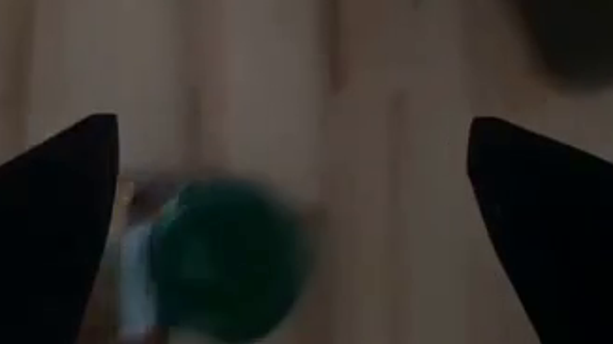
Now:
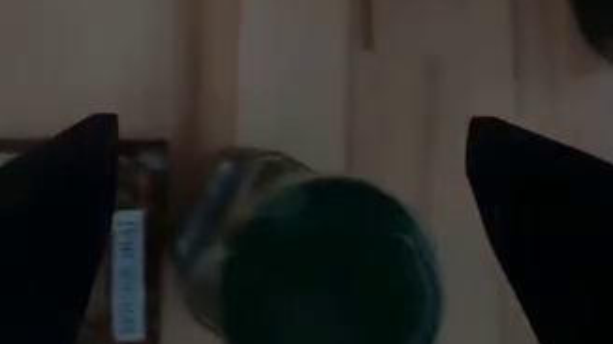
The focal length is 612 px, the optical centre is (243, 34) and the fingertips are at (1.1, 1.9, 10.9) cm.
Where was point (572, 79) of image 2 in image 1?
[529, 103]
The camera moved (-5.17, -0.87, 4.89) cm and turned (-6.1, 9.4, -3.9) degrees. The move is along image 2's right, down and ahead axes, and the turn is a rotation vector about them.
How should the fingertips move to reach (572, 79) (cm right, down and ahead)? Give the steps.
In image 1: (529, 103)
Lens distortion: small
With the camera's turn undone = (529, 103) rotated by (6.1, -9.4, 3.9) degrees = (410, 50)
Parallax in x = 410 - 572 = -162 px
Pixels from centre = 410 - 243 = 167 px
Depth = (focal length · move right - pixels from centre · move ahead) / parallax = (612 · (-5.17) - 167 · 4.89) / (-162) = (-3164.04 - 816.63) / (-162) = -3980.67 / (-162) = 24.6 cm
Right of the camera = (x - centre x) · depth / focal length = (572 - 243) · 24.6 / 612 = 13.2 cm
Down from the camera = (y - centre y) · depth / focal length = (79 - 34) · 24.6 / 612 = 1.8 cm
From the fingertips = (right, down, depth) - fingertips = (13.2, 1.8, 24.6) - (1.1, 1.9, 10.9) = (12.1, -0.1, 13.7) cm
Would the fingertips close on that exact spot? no
